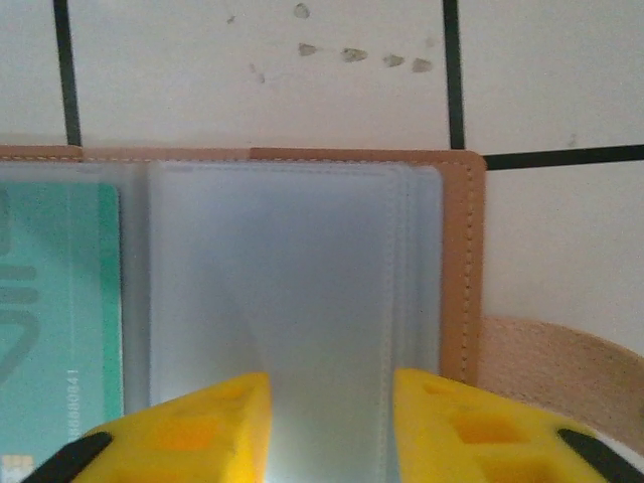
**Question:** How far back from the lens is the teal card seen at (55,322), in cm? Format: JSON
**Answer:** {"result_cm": 10.0}

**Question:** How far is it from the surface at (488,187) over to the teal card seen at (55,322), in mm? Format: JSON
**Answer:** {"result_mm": 115}

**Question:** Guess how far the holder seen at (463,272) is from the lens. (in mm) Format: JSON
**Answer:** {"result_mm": 100}

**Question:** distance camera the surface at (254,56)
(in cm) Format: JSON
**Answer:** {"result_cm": 10.1}

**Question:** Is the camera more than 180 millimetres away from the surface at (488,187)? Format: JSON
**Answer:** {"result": false}

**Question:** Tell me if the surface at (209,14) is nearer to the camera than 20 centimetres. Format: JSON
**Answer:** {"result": true}

